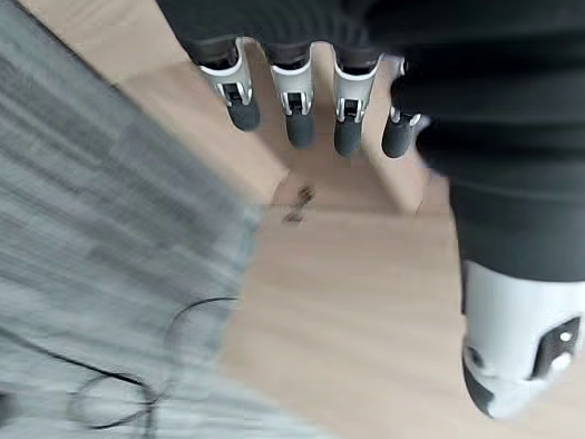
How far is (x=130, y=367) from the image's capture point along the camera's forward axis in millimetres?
705

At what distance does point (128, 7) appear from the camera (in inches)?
18.59

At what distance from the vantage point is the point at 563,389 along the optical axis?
0.414 m

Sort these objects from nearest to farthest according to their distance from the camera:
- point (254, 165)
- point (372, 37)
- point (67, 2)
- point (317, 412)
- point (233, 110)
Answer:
point (372, 37) → point (233, 110) → point (67, 2) → point (317, 412) → point (254, 165)

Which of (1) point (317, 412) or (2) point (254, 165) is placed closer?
(1) point (317, 412)

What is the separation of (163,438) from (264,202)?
57.7 centimetres

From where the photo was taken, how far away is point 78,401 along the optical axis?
0.638 meters

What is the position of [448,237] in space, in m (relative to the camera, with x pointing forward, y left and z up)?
(0.573, -0.266, -0.031)

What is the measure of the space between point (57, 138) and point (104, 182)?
0.092 meters

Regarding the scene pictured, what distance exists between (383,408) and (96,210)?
592 mm

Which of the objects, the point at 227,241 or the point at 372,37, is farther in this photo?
the point at 227,241

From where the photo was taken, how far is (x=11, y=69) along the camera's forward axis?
0.548 meters

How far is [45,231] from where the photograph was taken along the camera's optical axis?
589mm

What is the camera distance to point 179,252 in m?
0.767

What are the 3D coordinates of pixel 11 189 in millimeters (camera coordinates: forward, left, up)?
(555, 410, 42)

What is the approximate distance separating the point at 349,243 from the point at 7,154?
1.836 ft

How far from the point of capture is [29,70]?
1.851ft

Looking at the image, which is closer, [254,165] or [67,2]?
[67,2]

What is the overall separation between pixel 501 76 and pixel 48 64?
69.9cm

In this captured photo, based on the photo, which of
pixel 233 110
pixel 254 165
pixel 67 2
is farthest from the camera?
pixel 254 165

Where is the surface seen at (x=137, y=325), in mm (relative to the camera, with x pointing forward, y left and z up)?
(709, 304, -212)

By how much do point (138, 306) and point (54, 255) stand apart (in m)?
0.178

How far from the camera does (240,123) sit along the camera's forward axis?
186 mm
